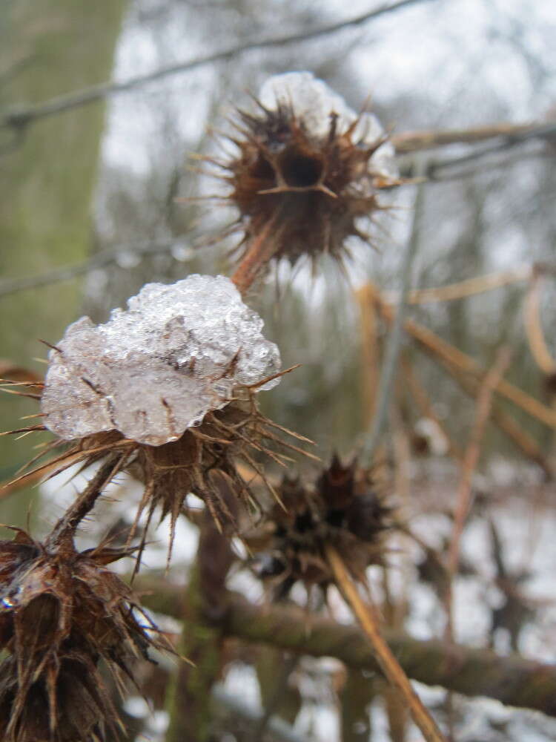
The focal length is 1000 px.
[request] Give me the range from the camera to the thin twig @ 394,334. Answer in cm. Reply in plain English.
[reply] In camera coordinates, the thin twig @ 394,334 has a depth of 15.9cm.
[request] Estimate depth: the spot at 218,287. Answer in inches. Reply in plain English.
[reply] The spot at 218,287 lies at roughly 3.9in from the camera.
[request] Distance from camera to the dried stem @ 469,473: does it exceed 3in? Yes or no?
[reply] yes
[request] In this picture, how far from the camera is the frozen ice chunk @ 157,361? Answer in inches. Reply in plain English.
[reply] The frozen ice chunk @ 157,361 appears at a camera distance of 3.7in.
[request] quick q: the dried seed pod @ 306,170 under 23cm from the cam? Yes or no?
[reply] yes
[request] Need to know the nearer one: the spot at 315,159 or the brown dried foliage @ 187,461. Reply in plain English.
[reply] Looking at the spot at 315,159 and the brown dried foliage @ 187,461, the camera sits closer to the brown dried foliage @ 187,461.
